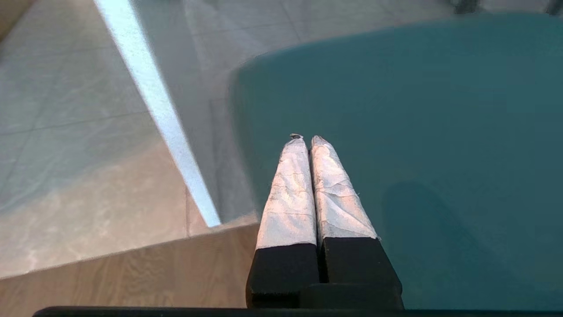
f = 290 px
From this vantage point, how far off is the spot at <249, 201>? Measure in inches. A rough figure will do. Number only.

37

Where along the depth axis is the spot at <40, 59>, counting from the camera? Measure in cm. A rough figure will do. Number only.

152

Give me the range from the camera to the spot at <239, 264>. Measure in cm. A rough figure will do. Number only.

81

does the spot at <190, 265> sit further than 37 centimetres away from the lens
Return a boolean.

True

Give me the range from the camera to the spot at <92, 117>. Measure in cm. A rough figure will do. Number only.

121

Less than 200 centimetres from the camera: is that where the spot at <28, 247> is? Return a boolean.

True

